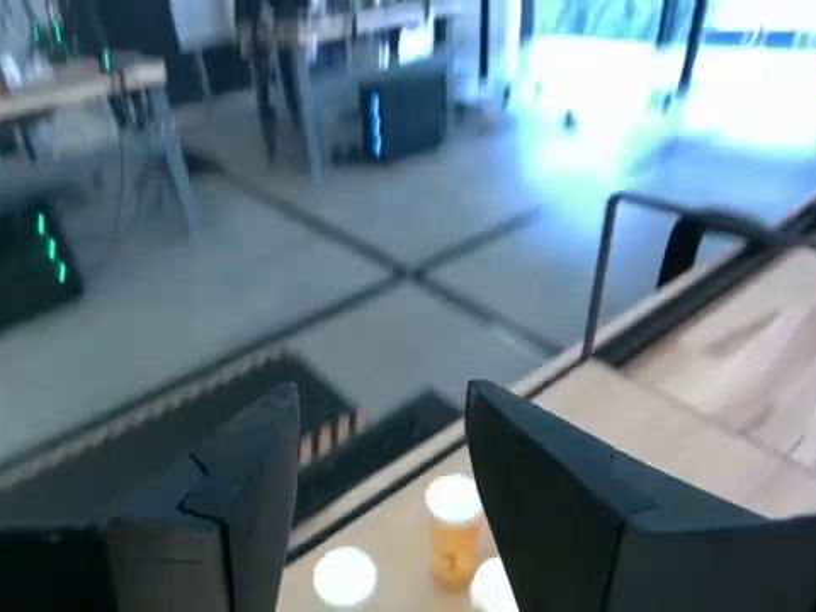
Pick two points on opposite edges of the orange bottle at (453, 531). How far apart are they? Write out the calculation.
Actual span ≈ 2.3 cm
Opposite edges: (430, 534), (476, 530)
Apparent span = √((476 − 430)² + (534 − 530)²) = 46 px
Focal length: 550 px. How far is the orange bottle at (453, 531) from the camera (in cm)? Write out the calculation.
Depth = focal length × actual span ÷ apparent span = 550 × 2.3 ÷ 46 = 27.5 cm
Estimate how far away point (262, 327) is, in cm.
207.8
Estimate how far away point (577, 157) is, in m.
3.071
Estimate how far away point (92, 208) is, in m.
3.289
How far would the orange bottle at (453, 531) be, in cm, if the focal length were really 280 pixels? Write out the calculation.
Depth = focal length × actual span ÷ apparent span = 280 × 2.3 ÷ 46 = 14.0 cm
